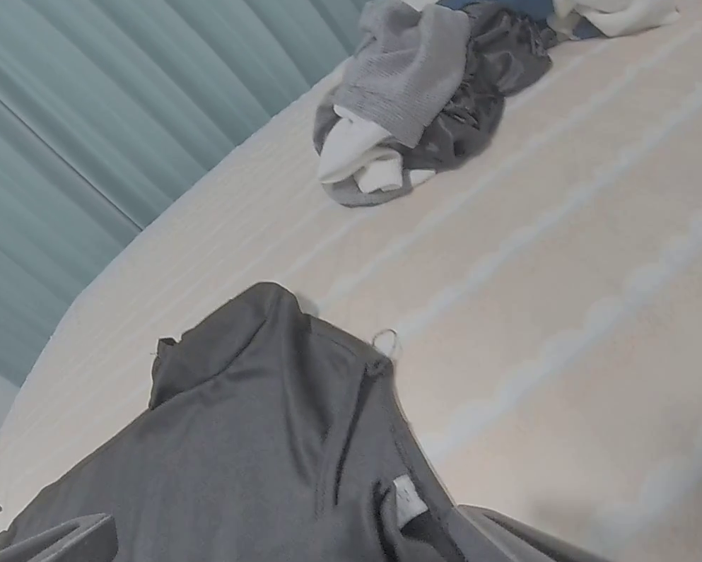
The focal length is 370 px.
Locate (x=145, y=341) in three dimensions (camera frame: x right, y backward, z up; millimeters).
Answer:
(-289, -459, -82)

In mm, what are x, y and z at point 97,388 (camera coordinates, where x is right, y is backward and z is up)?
(-383, -454, -158)

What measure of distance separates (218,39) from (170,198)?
0.692 m

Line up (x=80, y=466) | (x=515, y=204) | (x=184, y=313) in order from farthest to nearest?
(x=184, y=313) > (x=80, y=466) > (x=515, y=204)

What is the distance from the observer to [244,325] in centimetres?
29.3

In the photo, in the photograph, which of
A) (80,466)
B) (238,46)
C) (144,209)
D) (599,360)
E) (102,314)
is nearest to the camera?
(599,360)

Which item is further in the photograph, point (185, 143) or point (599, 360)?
point (185, 143)

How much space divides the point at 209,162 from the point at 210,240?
1029 millimetres

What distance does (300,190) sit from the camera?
1.640ft

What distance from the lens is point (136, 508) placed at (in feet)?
0.752

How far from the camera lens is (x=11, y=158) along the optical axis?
3.814 ft

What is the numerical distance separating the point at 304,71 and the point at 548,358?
151.3 centimetres

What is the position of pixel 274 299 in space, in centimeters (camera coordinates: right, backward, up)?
(-6.1, -29.0, -1.4)

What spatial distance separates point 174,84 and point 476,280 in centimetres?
148.7

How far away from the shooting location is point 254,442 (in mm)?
224

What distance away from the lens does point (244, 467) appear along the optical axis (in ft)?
0.697

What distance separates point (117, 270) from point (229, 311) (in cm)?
93.4

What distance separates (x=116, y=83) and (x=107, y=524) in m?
1.635

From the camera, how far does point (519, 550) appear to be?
0.064 meters

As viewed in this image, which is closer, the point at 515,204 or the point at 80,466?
the point at 515,204

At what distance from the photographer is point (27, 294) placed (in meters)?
1.502

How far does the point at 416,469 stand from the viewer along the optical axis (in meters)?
0.162
